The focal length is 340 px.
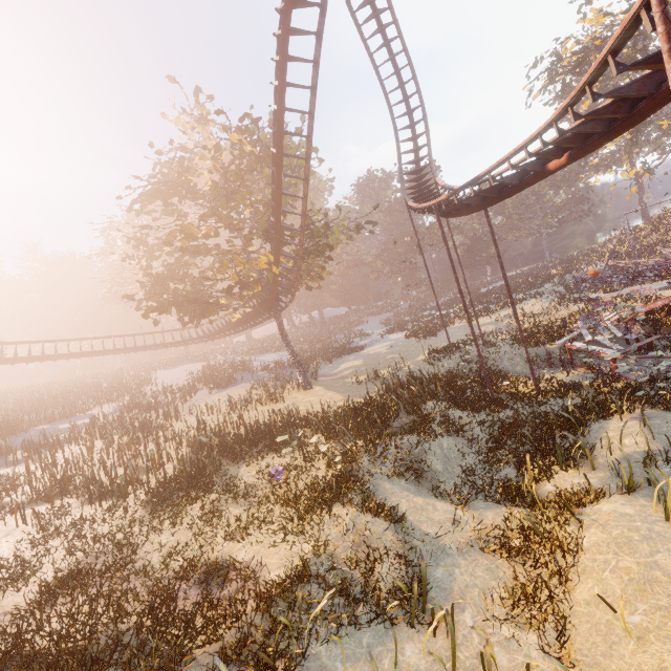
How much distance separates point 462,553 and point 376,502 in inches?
93.1

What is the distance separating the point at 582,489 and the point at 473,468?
10.9ft

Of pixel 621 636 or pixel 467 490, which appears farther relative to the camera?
pixel 467 490

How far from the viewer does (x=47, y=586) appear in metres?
8.38

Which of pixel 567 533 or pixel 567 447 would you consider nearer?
pixel 567 533

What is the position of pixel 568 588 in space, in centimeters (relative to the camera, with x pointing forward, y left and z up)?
(684, -475, -516)

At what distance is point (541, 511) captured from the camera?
8.44 meters

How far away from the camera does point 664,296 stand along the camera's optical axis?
21.9m

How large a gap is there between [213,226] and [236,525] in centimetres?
1529

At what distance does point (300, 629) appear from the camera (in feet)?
21.5

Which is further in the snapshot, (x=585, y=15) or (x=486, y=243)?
(x=486, y=243)

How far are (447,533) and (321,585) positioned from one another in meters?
3.50

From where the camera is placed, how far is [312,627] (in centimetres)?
657

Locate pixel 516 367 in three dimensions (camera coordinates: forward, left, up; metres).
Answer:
(19.45, -10.49, -1.85)

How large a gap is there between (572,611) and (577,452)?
19.4 feet

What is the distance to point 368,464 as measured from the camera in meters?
11.5

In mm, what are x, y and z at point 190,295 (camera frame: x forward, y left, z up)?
(20703, 8961, 2491)

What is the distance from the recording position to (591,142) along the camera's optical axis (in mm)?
8688

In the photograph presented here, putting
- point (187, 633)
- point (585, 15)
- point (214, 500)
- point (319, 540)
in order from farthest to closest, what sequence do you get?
1. point (585, 15)
2. point (214, 500)
3. point (319, 540)
4. point (187, 633)

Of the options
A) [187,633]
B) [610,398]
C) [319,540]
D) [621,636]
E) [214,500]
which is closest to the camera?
[621,636]

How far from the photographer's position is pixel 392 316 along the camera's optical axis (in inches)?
2426

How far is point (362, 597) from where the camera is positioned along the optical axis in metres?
7.14

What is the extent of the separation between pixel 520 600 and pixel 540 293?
123 ft
